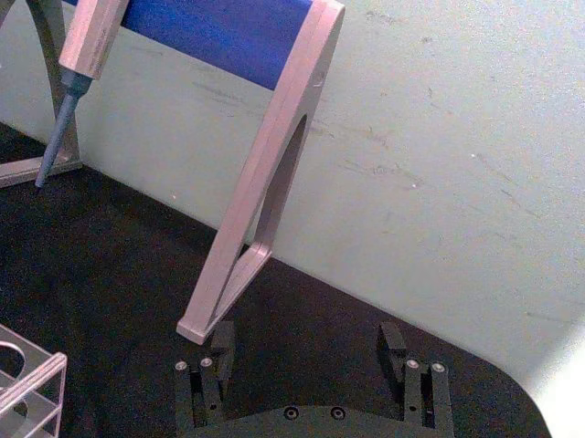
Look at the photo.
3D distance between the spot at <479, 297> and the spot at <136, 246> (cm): 38
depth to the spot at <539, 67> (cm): 32
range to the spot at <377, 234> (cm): 41
